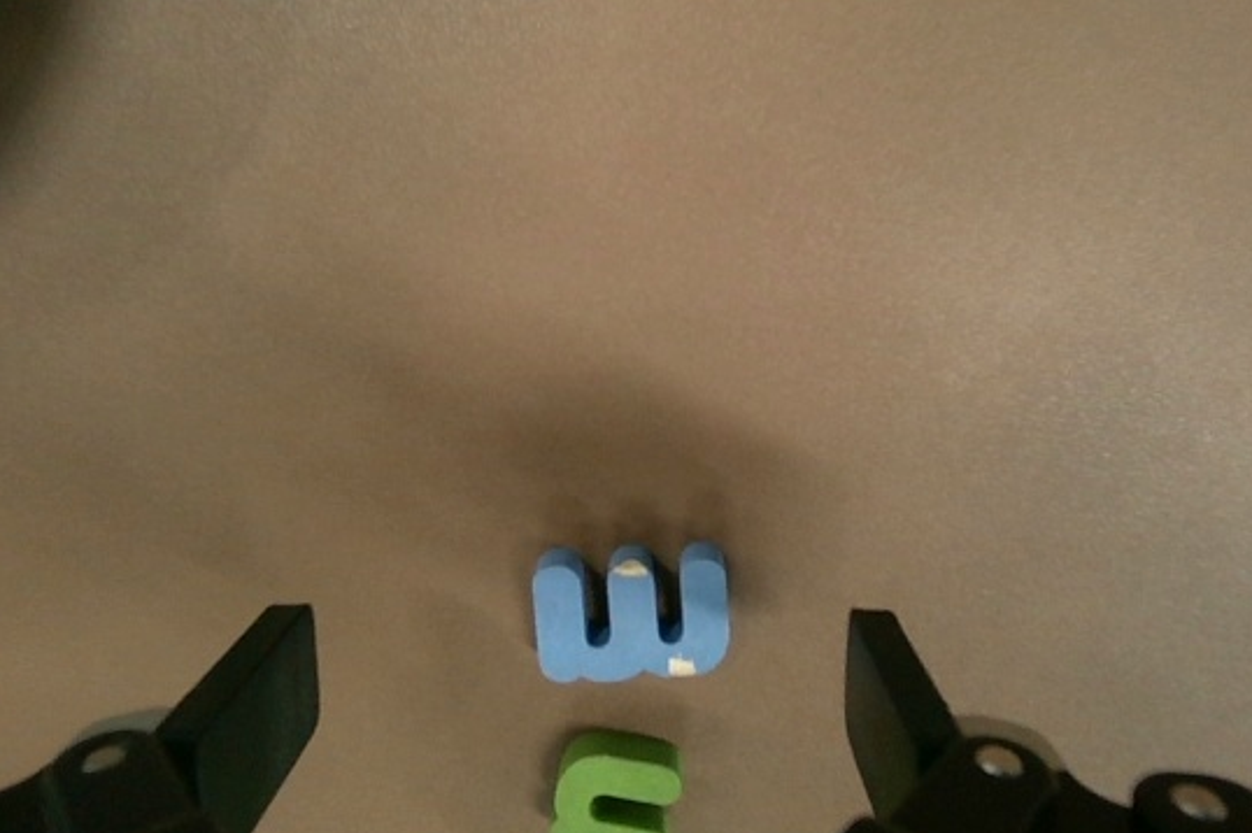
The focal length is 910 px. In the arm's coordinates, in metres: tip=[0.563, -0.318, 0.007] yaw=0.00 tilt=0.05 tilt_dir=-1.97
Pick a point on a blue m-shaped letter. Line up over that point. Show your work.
Blue m-shaped letter: pixel (634, 641)
Where the gripper would land: (584, 640)
Error right in the image ≈ 0.010 m
Error up in the image ≈ 0.000 m
Image right, in the arm's axes = (cos(yaw), sin(yaw)) = (cos(0.00), sin(0.00)) = (1.000, 0.000)
Image up, in the arm's axes = (-sin(yaw), cos(yaw)) = (0.000, 1.000)
Move = error right * image right + error up * image up = 0.010 * (1.000, 0.000) + 0.000 * (0.000, 1.000) = (0.010, 0.000) m
New position = tip + move = (0.563, -0.318) + (0.010, 0.000) = (0.573, -0.318) m
Distance to move = sqrt(0.010^2 + 0.000^2) = 0.010 m
Lined up before the move (within 0.02 m)? 0.010 < 0.02, so yes
